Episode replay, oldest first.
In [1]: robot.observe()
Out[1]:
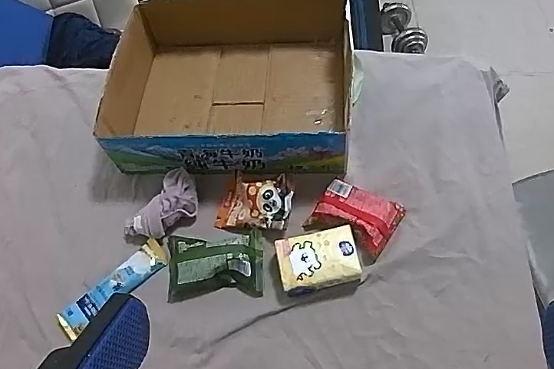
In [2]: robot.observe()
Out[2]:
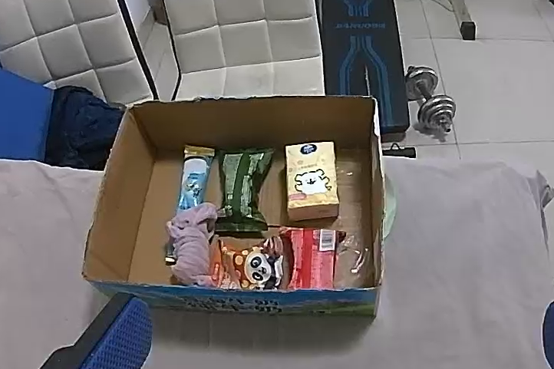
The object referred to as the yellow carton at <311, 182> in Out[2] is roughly 0.10 metres long.
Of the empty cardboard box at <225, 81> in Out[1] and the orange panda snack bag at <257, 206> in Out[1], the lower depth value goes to the orange panda snack bag.
